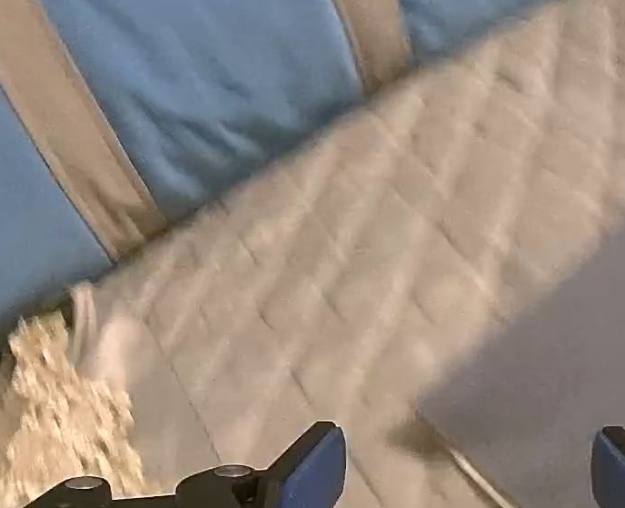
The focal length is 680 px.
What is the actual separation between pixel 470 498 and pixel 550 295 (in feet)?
0.306

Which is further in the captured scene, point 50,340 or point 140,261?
point 140,261

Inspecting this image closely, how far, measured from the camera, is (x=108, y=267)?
16.84 inches

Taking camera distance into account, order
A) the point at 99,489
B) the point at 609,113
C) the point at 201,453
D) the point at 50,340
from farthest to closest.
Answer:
the point at 50,340 > the point at 609,113 > the point at 201,453 > the point at 99,489

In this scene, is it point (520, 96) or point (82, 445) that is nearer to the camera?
point (82, 445)

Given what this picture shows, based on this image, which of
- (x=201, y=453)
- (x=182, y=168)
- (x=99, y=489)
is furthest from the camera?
(x=182, y=168)

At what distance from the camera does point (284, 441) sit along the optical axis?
0.279m

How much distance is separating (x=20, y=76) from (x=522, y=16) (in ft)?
1.113

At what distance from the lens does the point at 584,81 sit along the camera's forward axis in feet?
1.200

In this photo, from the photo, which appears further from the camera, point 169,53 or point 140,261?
point 140,261

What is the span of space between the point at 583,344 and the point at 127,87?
0.950 feet

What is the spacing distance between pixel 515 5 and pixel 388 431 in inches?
13.04

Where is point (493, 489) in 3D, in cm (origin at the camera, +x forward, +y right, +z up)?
(21.6, 6.0, -8.1)

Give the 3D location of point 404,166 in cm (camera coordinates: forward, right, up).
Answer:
(38.5, 5.2, 5.0)

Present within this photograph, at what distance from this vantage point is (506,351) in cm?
25.6

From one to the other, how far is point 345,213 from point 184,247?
11.2 cm

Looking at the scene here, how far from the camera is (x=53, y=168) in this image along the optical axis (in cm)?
38.0

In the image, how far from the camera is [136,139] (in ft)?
1.299

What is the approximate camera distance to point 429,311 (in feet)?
0.970

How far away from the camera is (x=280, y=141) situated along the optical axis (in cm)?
43.8

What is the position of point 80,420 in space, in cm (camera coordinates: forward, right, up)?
(32.7, -12.2, -8.2)

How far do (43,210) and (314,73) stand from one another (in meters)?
0.188

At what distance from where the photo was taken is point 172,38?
386mm
